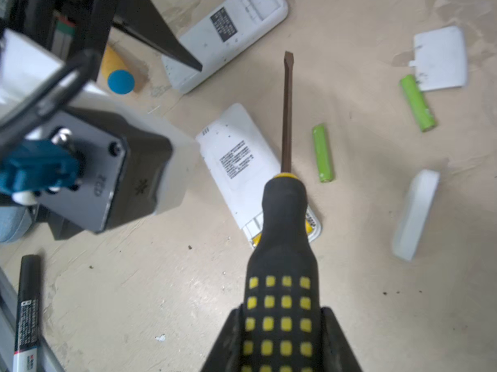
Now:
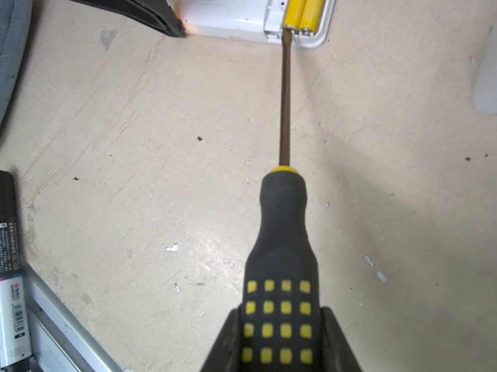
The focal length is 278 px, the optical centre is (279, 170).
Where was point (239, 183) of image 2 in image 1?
[216, 289]
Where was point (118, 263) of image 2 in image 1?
[116, 346]
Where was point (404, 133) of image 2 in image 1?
[340, 265]
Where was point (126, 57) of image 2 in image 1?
hidden
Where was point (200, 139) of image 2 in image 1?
[190, 248]
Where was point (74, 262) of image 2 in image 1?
[81, 340]
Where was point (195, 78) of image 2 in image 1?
[191, 197]
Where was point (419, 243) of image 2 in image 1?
hidden
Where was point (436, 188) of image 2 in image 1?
[361, 314]
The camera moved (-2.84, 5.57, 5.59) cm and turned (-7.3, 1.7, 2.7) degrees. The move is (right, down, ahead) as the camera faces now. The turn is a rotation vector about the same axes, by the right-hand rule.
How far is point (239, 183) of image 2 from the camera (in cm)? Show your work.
In image 1: (216, 289)
Lens distortion: small, but non-square pixels can throw off triangulation
Depth ~ 17.7 cm
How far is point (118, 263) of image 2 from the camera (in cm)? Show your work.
In image 1: (116, 346)
Lens distortion: small, but non-square pixels can throw off triangulation
Depth ~ 19.5 cm
